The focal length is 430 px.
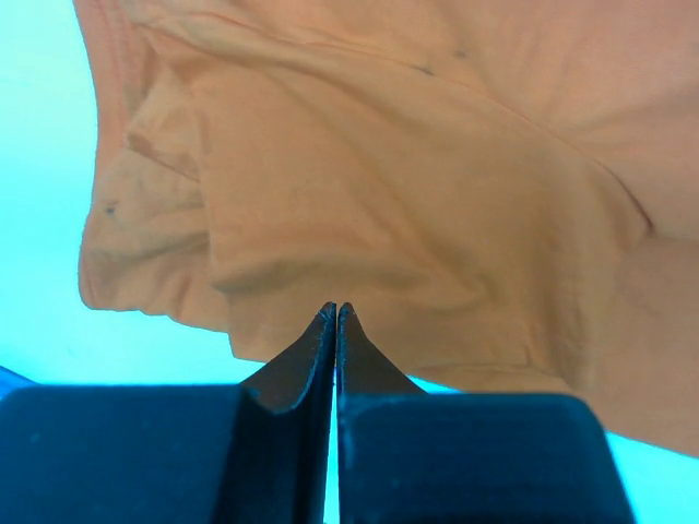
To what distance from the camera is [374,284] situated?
0.180 metres

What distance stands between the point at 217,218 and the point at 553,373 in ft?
0.503

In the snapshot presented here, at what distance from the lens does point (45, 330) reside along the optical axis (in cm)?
26.0

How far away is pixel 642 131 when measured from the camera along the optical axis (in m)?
0.146

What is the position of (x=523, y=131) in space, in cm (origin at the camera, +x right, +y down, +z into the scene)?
(6.0, -4.8, 15.1)

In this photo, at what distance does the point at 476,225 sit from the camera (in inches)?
6.52

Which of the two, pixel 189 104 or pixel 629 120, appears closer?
pixel 629 120

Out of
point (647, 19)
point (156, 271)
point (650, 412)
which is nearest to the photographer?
point (647, 19)

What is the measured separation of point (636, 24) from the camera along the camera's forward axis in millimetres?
142

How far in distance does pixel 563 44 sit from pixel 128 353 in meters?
0.260

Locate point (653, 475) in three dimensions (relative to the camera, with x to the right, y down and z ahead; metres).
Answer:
(0.125, 0.088, 0.177)

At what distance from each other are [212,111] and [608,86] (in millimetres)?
152

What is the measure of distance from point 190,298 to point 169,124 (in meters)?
0.086

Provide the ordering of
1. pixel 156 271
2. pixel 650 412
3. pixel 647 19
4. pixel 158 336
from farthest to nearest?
pixel 158 336
pixel 156 271
pixel 650 412
pixel 647 19

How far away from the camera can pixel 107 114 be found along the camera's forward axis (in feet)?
0.640

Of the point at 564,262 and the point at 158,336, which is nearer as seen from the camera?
the point at 564,262

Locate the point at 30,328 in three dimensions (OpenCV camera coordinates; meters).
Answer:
(-0.205, 0.039, 0.264)

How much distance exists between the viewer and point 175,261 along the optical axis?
20.7 centimetres

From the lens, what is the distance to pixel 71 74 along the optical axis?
212 mm

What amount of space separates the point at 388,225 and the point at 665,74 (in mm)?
108

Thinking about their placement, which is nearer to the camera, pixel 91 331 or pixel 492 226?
pixel 492 226

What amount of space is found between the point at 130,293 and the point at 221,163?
9.0cm

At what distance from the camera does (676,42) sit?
0.462 ft
